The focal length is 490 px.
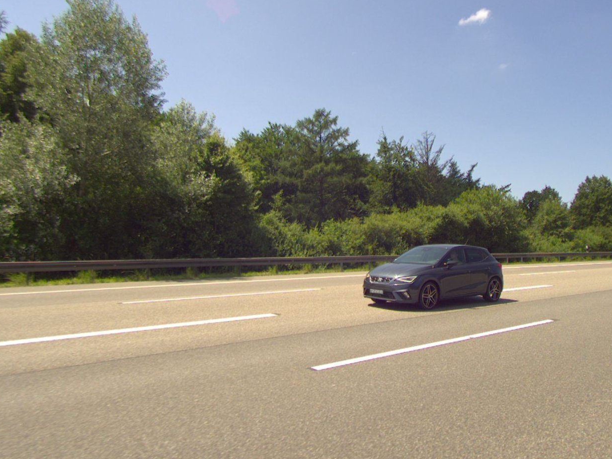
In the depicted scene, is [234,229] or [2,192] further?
[234,229]

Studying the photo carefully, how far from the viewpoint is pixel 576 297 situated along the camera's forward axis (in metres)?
13.1

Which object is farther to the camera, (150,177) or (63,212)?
(150,177)

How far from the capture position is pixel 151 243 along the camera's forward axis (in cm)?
2326

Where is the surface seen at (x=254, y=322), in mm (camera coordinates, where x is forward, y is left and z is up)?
(9077, 927, -1644)

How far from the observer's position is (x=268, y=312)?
10.3 metres

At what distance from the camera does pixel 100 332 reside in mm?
8127

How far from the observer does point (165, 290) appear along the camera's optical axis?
47.2 ft

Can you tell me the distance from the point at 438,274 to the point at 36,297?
32.7 ft

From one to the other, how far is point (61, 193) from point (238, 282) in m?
9.03

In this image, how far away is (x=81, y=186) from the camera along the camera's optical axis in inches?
886

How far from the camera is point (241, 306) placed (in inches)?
447

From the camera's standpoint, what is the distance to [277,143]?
60.4 metres

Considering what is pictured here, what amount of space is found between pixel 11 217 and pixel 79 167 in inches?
129

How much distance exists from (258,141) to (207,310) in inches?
2019

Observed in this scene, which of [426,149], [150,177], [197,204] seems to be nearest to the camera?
[150,177]

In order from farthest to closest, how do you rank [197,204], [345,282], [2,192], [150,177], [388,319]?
1. [197,204]
2. [150,177]
3. [2,192]
4. [345,282]
5. [388,319]

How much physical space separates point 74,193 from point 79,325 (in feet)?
48.6

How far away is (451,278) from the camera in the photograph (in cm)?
1123

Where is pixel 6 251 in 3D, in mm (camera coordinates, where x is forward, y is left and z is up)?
(20854, 12207, -868)

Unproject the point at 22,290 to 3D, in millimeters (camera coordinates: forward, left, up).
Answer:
(14585, 8110, -1703)

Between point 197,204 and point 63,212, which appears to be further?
point 197,204

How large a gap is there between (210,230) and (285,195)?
33231mm
